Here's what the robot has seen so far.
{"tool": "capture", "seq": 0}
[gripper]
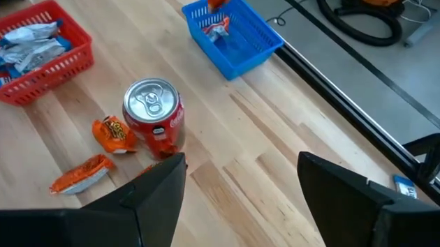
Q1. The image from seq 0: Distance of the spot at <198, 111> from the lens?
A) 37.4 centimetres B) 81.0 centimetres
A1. A

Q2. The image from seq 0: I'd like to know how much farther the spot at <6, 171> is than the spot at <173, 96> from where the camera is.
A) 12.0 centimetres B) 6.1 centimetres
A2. B

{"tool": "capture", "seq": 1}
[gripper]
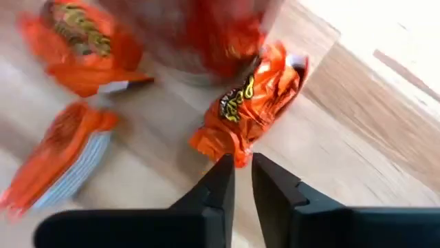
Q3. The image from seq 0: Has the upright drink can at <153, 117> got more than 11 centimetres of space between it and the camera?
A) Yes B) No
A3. A

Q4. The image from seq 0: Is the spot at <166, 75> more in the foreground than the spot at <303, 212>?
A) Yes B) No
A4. B

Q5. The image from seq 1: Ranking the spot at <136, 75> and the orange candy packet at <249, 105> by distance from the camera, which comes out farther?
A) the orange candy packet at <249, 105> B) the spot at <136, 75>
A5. B

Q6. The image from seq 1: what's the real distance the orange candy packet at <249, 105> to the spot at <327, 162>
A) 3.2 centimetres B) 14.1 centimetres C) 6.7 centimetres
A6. C

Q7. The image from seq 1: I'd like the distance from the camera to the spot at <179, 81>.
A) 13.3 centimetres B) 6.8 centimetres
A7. A

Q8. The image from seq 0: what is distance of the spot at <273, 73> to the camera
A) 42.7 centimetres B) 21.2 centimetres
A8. A

